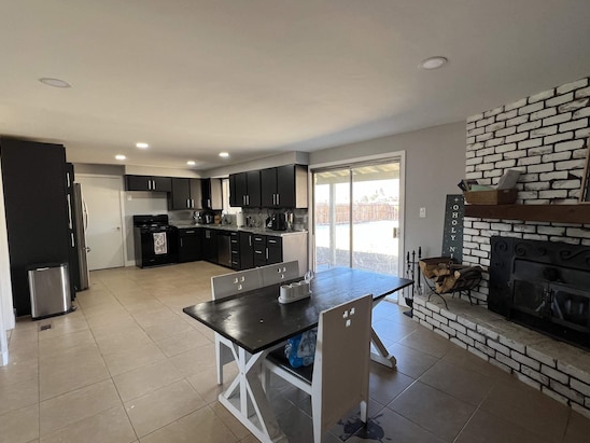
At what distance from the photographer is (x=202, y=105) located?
269cm

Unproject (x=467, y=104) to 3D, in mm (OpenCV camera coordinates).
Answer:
(1587, -1069, 2592)

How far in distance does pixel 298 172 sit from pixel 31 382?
4052mm

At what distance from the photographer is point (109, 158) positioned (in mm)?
5733

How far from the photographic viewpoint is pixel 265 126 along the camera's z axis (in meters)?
3.42

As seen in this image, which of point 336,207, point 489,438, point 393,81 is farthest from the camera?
point 336,207

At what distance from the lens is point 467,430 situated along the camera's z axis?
1.74 m

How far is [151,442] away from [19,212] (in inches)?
143

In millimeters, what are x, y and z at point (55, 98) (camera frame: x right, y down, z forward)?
(-1967, -1009, 2521)

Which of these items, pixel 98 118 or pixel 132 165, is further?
pixel 132 165

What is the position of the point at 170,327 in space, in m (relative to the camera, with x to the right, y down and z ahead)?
(-1.41, 1.21, 3.37)

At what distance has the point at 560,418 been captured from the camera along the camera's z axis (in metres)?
1.78

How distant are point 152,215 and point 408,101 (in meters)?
6.32

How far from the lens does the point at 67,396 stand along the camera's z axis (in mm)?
2227

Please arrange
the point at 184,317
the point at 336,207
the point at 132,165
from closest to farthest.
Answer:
the point at 184,317 → the point at 336,207 → the point at 132,165

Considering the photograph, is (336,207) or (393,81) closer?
(393,81)

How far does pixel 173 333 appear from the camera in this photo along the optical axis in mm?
3202

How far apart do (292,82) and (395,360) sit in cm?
246

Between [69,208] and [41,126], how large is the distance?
52.5 inches

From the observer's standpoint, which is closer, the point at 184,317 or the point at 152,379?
the point at 152,379

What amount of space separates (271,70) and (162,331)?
2891 millimetres

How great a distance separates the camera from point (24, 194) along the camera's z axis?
3862 mm

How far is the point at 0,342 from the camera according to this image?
8.80 ft
